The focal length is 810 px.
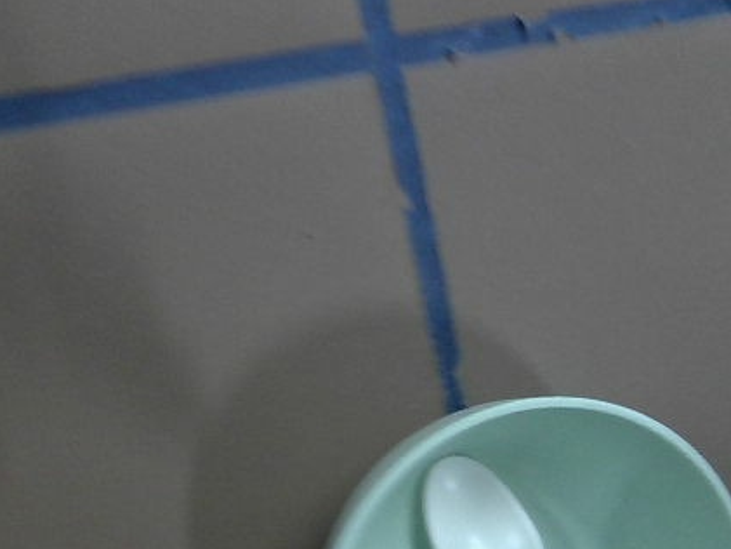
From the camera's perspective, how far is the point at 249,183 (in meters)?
0.26

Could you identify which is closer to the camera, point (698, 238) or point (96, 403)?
point (96, 403)

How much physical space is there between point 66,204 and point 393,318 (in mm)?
107

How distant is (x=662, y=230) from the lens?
0.29 m

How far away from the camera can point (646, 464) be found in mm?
248

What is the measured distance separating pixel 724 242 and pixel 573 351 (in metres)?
0.07

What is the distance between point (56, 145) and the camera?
24.2 centimetres

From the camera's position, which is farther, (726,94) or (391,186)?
(726,94)

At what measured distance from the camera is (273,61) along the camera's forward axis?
0.26 m

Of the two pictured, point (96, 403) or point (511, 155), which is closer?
point (96, 403)

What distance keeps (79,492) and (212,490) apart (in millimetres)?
41

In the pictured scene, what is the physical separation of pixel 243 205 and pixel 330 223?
0.03 metres

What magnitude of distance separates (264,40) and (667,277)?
161 millimetres

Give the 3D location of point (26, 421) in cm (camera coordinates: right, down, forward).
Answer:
(-10.2, 4.4, 24.3)

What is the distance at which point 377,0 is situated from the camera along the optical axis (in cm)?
26.2

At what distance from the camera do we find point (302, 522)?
0.26m

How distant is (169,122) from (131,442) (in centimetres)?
9.9

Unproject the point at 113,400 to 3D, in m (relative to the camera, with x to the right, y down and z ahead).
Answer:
(-0.078, 0.039, 0.248)

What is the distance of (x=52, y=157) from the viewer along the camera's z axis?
242 millimetres

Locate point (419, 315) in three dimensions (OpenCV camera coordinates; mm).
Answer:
(18, 14, 269)

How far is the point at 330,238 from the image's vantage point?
26.2 centimetres
